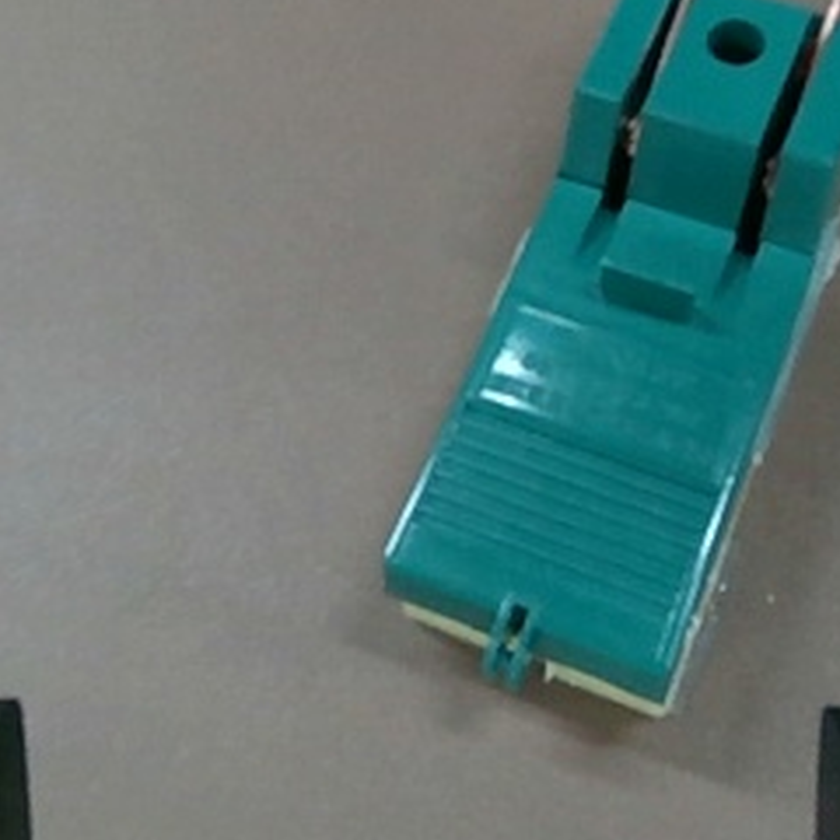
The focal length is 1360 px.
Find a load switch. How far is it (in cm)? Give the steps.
Position in the image: (656, 341)
Opposite edges: (544, 208), (813, 307)
Span in pixels = √((813 − 544)² + (307 − 208)²) = 287 px
True span ≈ 4.4 cm
Distance = focal length × true span ÷ span in pixels = 1360 × 4.4 ÷ 287 = 20.9 cm
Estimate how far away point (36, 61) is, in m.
0.277
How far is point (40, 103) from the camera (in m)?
0.272
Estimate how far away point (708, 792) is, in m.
0.200
